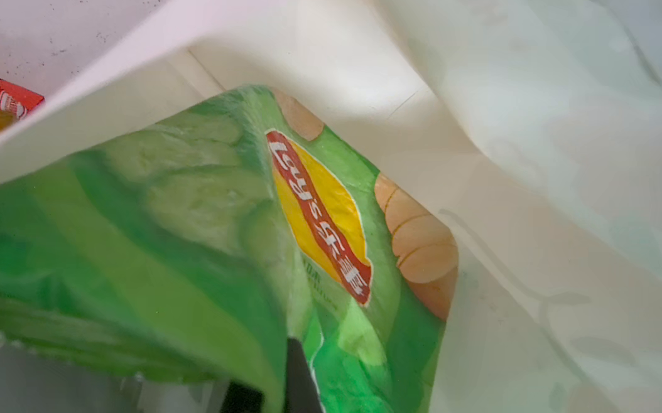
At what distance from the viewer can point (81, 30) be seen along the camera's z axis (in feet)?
0.897

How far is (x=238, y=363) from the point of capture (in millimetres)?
87

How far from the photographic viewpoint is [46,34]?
26.4 cm

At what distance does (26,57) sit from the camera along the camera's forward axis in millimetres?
258

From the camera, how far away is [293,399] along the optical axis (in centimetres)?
8.1

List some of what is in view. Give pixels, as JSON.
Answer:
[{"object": "green chip bag", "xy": [181, 235]}]

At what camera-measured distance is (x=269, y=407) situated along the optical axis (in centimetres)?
8.1

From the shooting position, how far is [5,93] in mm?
233
